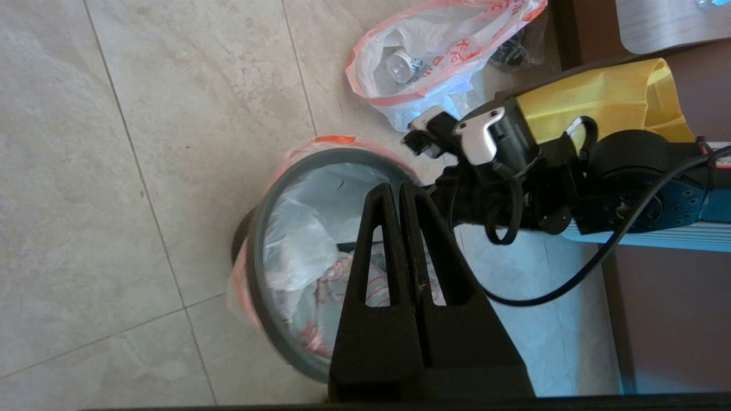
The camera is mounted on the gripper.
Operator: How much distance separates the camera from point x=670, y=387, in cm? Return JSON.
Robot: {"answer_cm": 111.9}
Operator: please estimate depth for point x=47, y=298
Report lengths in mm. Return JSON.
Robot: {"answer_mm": 521}
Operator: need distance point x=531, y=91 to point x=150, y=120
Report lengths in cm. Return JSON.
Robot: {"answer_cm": 77.6}
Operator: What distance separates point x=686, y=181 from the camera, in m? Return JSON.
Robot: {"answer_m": 0.263}
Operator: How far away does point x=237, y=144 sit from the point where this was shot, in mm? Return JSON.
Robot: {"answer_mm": 654}
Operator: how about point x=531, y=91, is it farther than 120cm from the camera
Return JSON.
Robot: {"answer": false}
